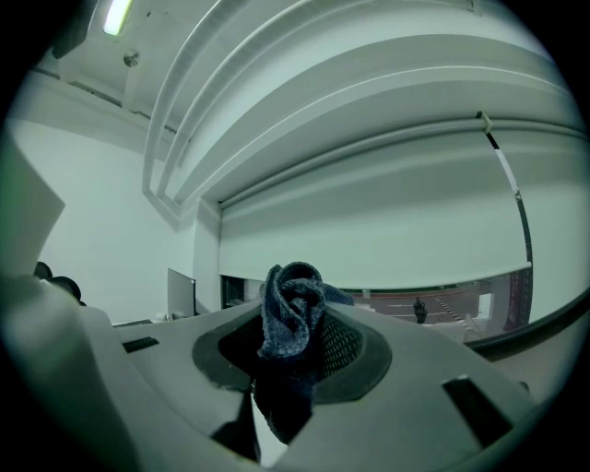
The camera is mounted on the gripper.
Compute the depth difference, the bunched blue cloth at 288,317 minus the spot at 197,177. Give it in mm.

-978 millimetres

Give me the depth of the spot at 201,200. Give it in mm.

1045 millimetres

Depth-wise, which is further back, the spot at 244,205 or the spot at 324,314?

the spot at 244,205

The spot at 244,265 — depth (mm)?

883 millimetres

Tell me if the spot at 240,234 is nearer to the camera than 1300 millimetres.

yes

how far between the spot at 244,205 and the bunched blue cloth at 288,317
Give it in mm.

1010 millimetres

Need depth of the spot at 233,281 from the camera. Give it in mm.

1121 millimetres

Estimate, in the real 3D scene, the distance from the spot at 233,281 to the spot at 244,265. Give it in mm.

373 millimetres

